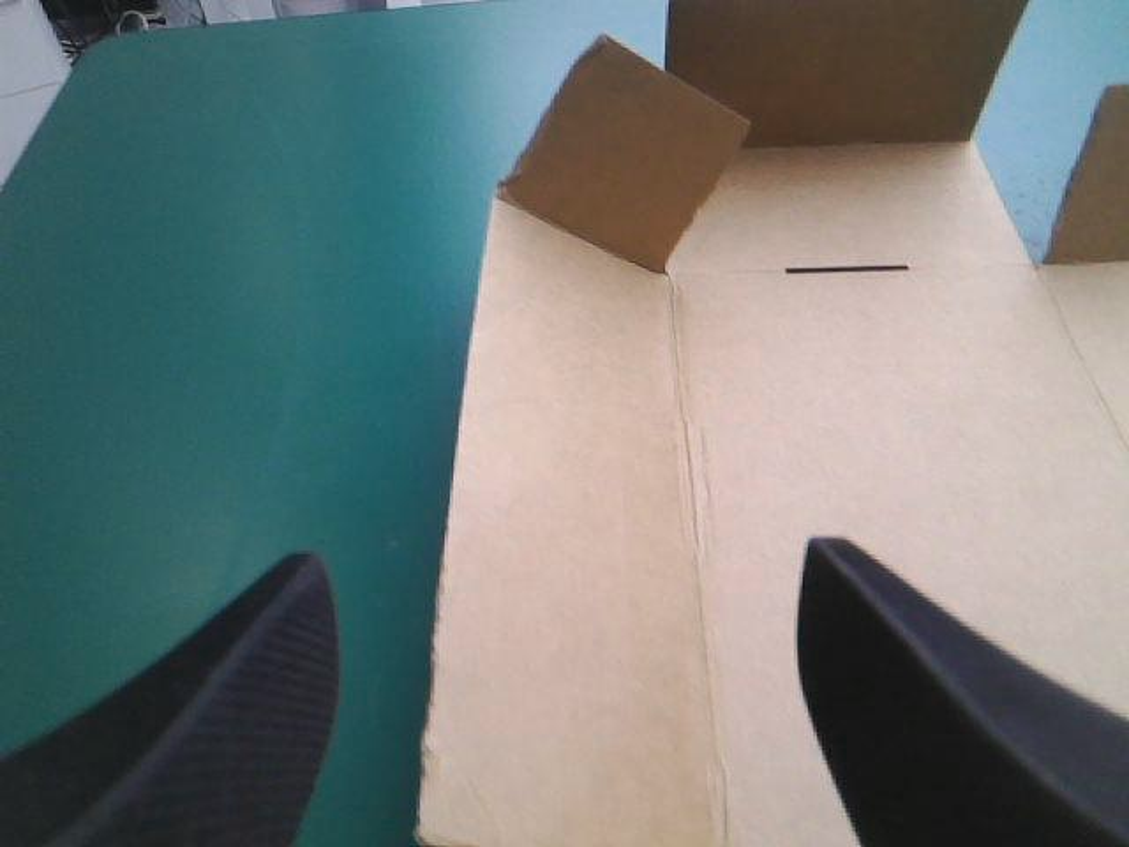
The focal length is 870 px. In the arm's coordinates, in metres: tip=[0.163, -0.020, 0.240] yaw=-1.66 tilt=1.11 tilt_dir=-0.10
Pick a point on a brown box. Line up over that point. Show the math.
Brown box: at (847, 459)
Spot straight below the gripper: below the image
Error right in the image ≈ 0.119 m
Error up in the image ≈ 0.155 m
Image right, in the arm's axes = (cos(yaw), sin(yaw)) = (cos(-1.66), sin(-1.66)) = (-0.089, -0.996)
Image up, in the arm's axes = (-sin(yaw), cos(yaw)) = (0.996, -0.089)
Move = error right × image right + error up × image up = 0.119 × (-0.089, -0.996) + 0.155 × (0.996, -0.089) = (0.144, -0.132) m
Target = tip + move = (0.163, -0.020) + (0.144, -0.132) = (0.307, -0.152) m
Distance to move = √(0.144² + (-0.132)²) = 0.195 m
Lined up to begin with (within 0.02 m)? 0.195 ≥ 0.02, so no
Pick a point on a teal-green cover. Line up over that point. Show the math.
Teal-green cover: at (214, 265)
Spot straight below the gripper: below the image
Error right in the image ≈ -0.173 m
Error up in the image ≈ 0.297 m
Image right, in the arm's axes = (cos(yaw), sin(yaw)) = (cos(-1.66), sin(-1.66)) = (-0.089, -0.996)
Image up, in the arm's axes = (-sin(yaw), cos(yaw)) = (0.996, -0.089)
Move = error right × image right + error up × image up = -0.173 × (-0.089, -0.996) + 0.297 × (0.996, -0.089) = (0.311, 0.146) m
Target = tip + move = (0.163, -0.020) + (0.311, 0.146) = (0.474, 0.126) m
Distance to move = √(0.311² + 0.146²) = 0.344 m
Lined up to begin with (within 0.02 m)? 0.344 ≥ 0.02, so no
